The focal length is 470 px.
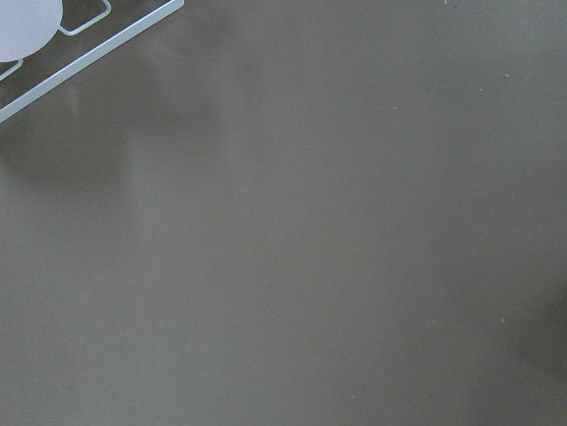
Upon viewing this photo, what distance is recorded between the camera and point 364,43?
1.314ft

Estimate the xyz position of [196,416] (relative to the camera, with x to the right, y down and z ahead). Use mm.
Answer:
(-68, 160, 377)

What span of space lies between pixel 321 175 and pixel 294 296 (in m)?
0.101

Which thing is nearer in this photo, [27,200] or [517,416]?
[517,416]

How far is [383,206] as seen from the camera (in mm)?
388

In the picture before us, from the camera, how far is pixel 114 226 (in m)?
0.392

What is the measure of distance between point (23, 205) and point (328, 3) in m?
0.308

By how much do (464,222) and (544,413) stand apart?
0.525 feet

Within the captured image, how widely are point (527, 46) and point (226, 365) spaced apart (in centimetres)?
36.5

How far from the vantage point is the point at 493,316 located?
37.8cm

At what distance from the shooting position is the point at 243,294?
0.384 metres

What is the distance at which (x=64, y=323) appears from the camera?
1.265 feet

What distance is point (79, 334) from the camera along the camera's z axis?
15.14 inches

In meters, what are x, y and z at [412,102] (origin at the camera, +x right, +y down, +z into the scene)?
(0.108, -0.093, 0.395)

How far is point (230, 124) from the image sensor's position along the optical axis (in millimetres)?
397

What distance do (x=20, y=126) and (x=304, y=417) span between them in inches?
13.18

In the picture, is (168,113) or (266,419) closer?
(266,419)

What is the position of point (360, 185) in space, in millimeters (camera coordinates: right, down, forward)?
(64, -22, 390)

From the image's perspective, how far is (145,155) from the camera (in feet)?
1.301

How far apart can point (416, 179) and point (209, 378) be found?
0.762ft
